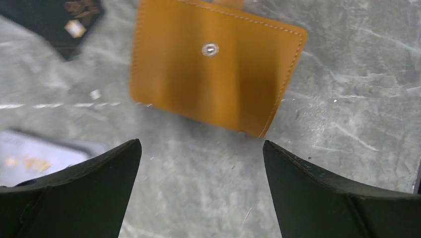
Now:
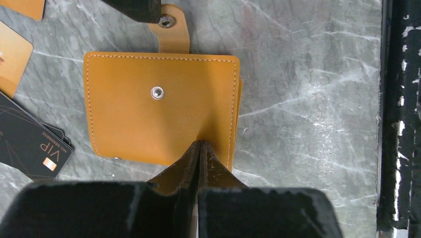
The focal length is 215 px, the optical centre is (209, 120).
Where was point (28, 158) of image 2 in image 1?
[50, 21]
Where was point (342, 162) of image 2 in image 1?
[407, 41]
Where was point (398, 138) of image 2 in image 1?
out of view
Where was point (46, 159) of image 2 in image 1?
[69, 22]
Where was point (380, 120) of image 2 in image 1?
out of view
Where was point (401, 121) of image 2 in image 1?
out of view
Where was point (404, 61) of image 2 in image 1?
out of view
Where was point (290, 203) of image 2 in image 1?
on the gripper
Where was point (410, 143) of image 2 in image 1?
out of view
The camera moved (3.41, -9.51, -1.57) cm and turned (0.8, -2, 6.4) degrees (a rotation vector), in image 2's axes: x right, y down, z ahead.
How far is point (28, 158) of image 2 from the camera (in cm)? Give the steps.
Same point in image 1: (50, 21)
Lens distortion: small
Without the rotation = (50, 21) rotated by (-0.8, 2, -6.4) degrees = (53, 44)
Shift in y = 44 − 158 = -114 px
Pixels from centre = 44 − 120 = -76 px
Depth = (focal length × move down − pixels from centre × move ahead) / shift = (215 × (-9.51) − (-76) × (-1.57)) / (-114) = (-2044.65 − 119.32) / (-114) = -2163.97 / (-114) = 19.0 cm
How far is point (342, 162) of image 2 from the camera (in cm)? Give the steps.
Same point in image 1: (407, 41)
Lens distortion: small
Without the rotation = (407, 41) rotated by (-0.8, 2, -6.4) degrees = (410, 19)
Shift in y = 19 − 162 = -143 px
Pixels from centre = 19 − 120 = -101 px
Depth = (focal length × move down − pixels from centre × move ahead) / shift = (215 × (-9.51) − (-101) × (-1.57)) / (-143) = (-2044.65 − 158.57) / (-143) = -2203.22 / (-143) = 15.4 cm
